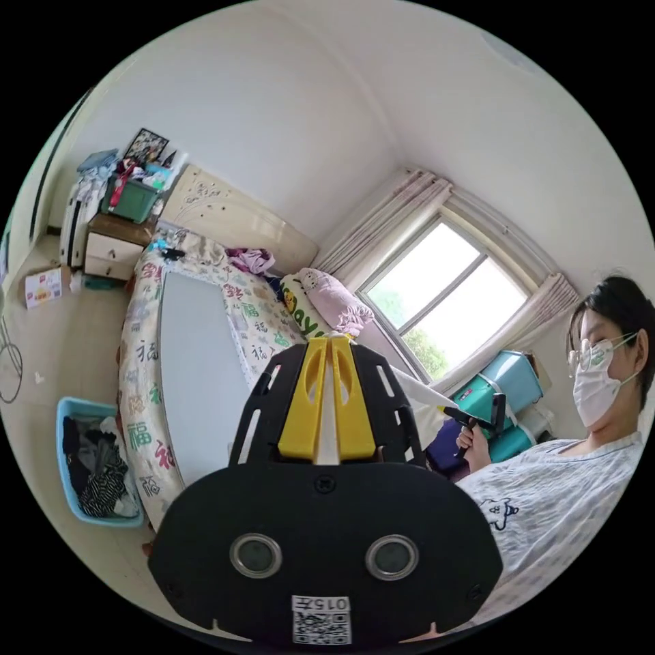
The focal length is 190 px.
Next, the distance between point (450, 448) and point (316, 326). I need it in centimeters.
Straight line: 147.4 cm.

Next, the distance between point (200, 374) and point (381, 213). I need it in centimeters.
Straight line: 242.8 cm.

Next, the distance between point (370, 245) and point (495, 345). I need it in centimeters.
Straight line: 170.6 cm.

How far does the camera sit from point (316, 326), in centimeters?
Around 169.4 cm.

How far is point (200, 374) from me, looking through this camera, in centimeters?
Maybe 75.3 cm.

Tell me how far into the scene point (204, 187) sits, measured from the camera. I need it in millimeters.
It's about 1186 mm away.

